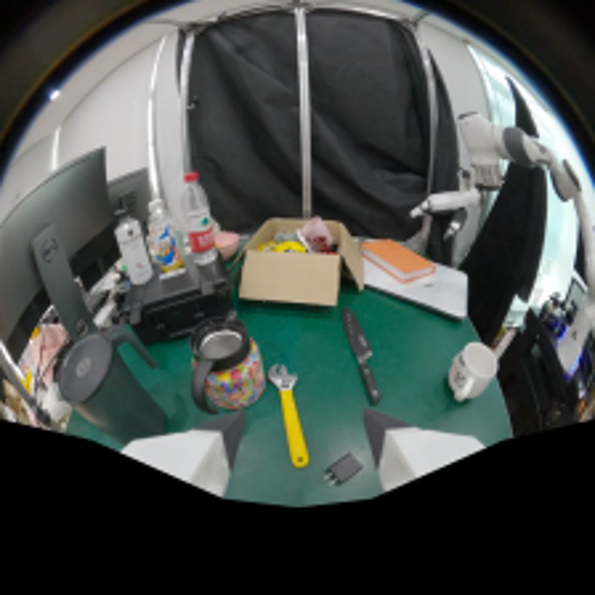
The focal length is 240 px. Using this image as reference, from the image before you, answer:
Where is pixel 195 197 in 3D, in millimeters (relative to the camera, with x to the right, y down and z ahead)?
(-224, -222, 439)

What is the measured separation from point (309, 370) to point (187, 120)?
0.994m

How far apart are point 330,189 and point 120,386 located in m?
0.859

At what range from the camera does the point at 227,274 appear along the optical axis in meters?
0.510

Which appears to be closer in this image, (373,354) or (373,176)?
(373,354)

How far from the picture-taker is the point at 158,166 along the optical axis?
122.2 cm

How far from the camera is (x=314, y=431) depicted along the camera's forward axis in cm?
32.9

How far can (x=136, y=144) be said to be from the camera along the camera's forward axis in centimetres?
101.0

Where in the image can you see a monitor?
(57, 240)

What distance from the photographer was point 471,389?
29.5 cm

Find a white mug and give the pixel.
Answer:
[471,370]

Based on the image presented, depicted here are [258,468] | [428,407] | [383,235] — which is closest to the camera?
[258,468]

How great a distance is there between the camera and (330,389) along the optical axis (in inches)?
15.54

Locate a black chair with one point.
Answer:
(511, 240)

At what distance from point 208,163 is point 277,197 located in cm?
34.7

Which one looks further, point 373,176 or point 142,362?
point 373,176

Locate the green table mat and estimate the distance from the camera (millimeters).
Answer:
(413,333), 494 millimeters

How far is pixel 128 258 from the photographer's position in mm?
429

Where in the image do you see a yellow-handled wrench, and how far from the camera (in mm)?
[288,415], 340 mm

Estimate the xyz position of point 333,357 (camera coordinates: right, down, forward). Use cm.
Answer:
(7.2, 11.7, 45.5)

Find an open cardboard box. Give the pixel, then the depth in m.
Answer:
[301,264], 0.549 m

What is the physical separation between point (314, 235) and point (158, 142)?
1.432 meters

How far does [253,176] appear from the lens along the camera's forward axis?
829mm
